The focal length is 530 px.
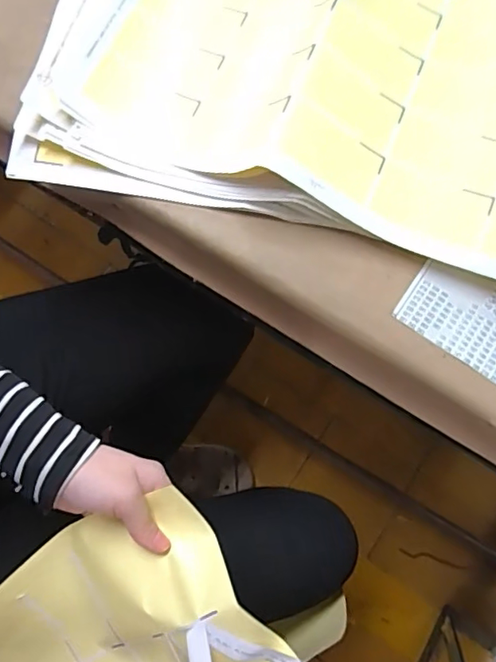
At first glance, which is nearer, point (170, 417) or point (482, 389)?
point (482, 389)

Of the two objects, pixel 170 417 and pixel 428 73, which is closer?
pixel 428 73

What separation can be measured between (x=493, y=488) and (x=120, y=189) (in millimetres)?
939

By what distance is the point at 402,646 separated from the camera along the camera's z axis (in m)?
0.967

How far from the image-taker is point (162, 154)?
40.3cm

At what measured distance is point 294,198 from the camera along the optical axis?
1.238 ft

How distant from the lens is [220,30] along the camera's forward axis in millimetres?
438

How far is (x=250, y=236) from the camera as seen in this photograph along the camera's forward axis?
397 millimetres

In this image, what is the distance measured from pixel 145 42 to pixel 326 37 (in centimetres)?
14.1

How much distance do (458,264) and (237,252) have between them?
0.157 meters

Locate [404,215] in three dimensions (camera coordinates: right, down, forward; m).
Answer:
(0.112, -0.083, 0.390)

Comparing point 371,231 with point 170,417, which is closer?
point 371,231

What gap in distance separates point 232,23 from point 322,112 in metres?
0.132

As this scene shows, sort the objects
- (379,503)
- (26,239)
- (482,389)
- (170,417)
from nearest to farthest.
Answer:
(482,389)
(170,417)
(379,503)
(26,239)

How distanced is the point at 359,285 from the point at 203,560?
226 mm

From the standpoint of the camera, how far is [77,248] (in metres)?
1.179

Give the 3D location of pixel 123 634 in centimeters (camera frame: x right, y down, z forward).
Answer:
(-9.5, 23.0, 39.0)

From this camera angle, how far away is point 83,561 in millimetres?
383

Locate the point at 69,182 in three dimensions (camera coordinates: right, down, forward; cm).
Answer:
(-13.9, -11.4, 40.2)

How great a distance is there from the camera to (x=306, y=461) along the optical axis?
1053 mm

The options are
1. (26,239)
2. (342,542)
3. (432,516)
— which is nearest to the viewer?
(342,542)

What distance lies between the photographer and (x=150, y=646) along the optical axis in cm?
38.4

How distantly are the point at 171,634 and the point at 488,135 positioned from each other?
16.97 inches
